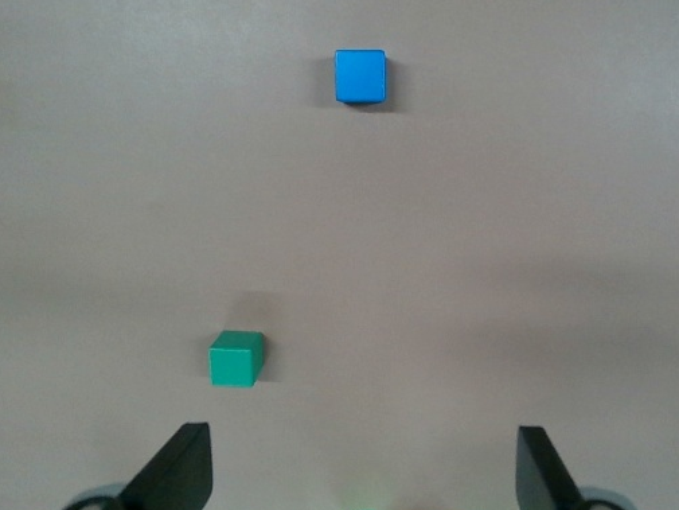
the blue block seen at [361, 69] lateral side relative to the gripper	left
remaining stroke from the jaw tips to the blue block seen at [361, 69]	380 mm
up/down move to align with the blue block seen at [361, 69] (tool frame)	197 mm up
